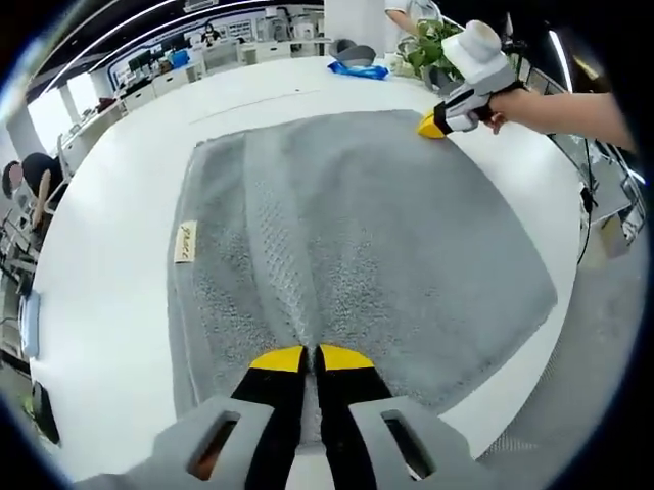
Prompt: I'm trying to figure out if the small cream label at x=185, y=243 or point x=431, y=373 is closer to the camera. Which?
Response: Point x=431, y=373

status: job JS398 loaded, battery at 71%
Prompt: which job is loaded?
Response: JS398

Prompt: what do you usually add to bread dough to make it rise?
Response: Yeast

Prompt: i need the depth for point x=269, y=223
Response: ~154 mm

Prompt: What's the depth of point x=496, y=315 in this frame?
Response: ~115 mm

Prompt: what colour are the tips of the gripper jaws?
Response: The gripper tips are yellow.

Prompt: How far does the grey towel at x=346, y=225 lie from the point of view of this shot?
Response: ~157 mm

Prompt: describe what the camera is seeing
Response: A grey towel is spread on a white table in a lab or office space, with a yellow-tipped gripper in front and another one held by a person at the towel's far corner.

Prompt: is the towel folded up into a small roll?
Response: No, it's spread out.

